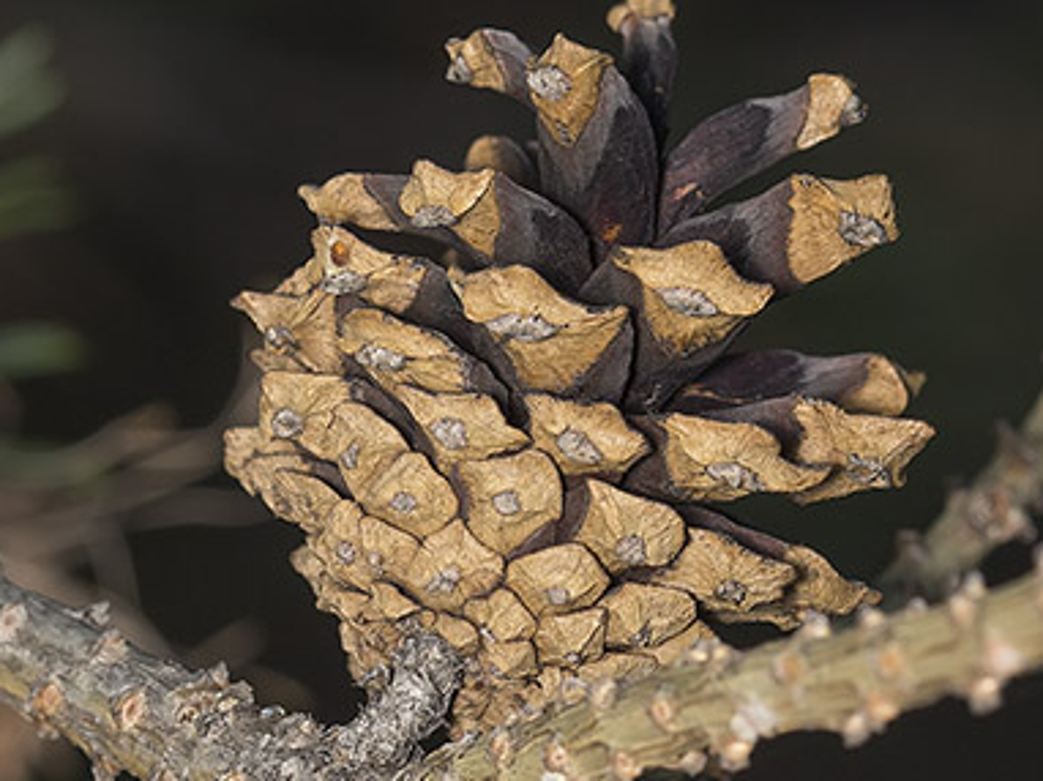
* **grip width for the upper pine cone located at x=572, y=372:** 4 centimeters
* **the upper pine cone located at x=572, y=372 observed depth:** 20 centimeters
